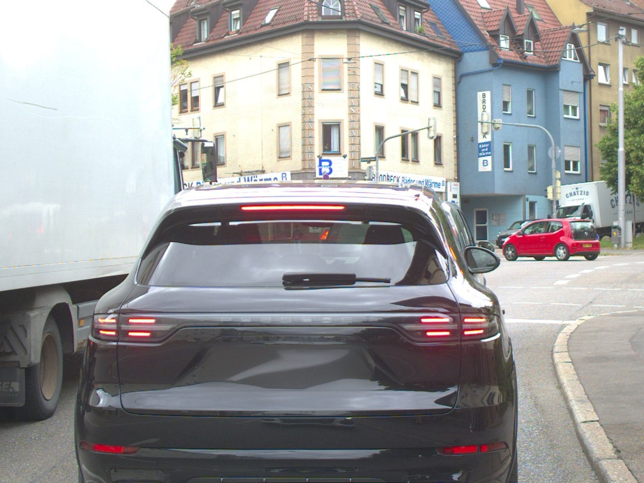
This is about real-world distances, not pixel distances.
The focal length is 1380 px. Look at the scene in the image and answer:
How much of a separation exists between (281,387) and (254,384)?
0.44ft

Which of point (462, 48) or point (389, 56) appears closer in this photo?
point (389, 56)

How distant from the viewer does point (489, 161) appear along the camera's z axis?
256 ft

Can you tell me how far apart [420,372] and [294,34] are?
65532 millimetres

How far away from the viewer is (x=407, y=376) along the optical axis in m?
5.54

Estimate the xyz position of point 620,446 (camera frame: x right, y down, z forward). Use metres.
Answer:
(1.81, 1.23, 8.34)

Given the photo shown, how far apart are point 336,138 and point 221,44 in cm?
814

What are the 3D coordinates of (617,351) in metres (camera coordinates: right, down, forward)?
(2.87, 1.07, 13.37)

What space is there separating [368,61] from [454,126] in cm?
994

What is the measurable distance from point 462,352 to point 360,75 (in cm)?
6409

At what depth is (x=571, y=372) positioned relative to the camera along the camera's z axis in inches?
477

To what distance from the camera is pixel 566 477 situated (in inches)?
306

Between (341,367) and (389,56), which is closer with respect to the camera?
(341,367)

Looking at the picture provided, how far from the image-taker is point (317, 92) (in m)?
69.0

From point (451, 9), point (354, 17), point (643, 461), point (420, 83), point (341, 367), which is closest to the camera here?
point (341, 367)

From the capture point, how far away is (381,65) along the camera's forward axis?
230 feet

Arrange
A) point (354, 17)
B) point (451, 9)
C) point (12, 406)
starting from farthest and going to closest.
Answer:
1. point (451, 9)
2. point (354, 17)
3. point (12, 406)

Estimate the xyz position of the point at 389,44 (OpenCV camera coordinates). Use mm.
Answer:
(3495, -10118, 71050)

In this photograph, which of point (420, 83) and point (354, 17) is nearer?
point (354, 17)

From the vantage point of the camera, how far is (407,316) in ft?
18.3

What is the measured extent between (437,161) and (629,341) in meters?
61.3

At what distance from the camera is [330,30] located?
68996 millimetres

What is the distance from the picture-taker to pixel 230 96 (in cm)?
7558
